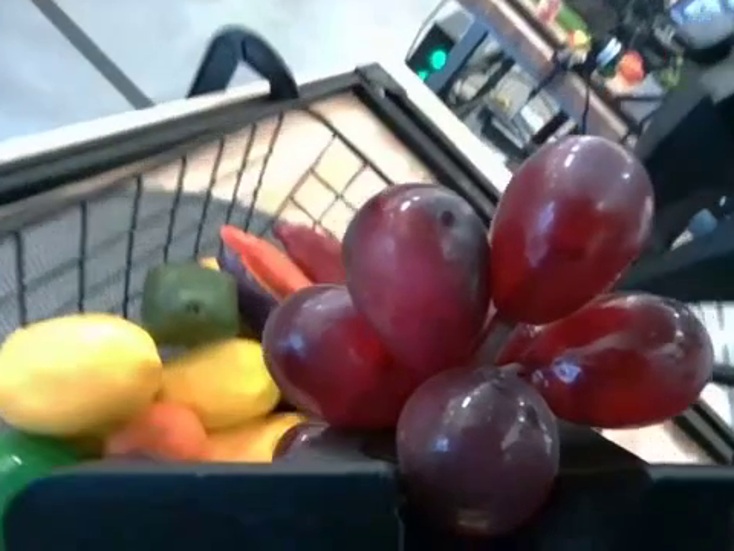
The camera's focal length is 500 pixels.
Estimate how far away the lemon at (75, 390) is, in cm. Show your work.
True size ≈ 4.7 cm
Opposite edges: (63, 318), (83, 434)
Size in the image = sqrt((83 - 63)^2 + (434 - 318)^2) = 118 px
Depth = focal length * true size / size in the image = 500 * 4.7 / 118 = 19.9 cm
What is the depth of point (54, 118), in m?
1.337
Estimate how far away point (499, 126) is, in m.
2.829
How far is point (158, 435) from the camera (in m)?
0.214
